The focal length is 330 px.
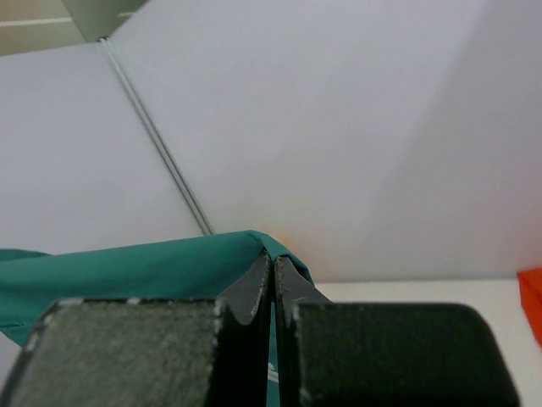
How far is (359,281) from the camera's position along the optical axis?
100.0 cm

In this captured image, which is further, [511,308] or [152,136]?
[152,136]

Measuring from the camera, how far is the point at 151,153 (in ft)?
3.29

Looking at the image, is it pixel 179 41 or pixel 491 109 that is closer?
pixel 491 109

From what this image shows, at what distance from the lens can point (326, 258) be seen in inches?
39.64

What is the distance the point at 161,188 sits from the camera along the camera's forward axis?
3.351 feet

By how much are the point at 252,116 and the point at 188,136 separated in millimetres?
236

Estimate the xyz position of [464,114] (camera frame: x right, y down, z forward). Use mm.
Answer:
(375, -173, 637)

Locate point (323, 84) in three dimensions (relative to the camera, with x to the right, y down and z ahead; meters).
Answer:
(0.112, -0.261, 0.720)

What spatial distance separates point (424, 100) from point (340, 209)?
342 millimetres

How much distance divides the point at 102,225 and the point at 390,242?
762 millimetres

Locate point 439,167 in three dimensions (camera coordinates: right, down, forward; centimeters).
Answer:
(36.4, -7.9, 71.2)

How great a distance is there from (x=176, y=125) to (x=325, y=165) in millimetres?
454

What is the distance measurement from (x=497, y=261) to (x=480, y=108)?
38.4 cm

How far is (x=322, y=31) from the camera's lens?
664 mm

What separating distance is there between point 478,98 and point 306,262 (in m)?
0.65

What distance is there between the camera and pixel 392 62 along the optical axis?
64.1 cm

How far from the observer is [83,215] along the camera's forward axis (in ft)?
2.72

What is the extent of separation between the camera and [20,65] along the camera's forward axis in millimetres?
757

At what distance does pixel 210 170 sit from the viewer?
3.303 feet
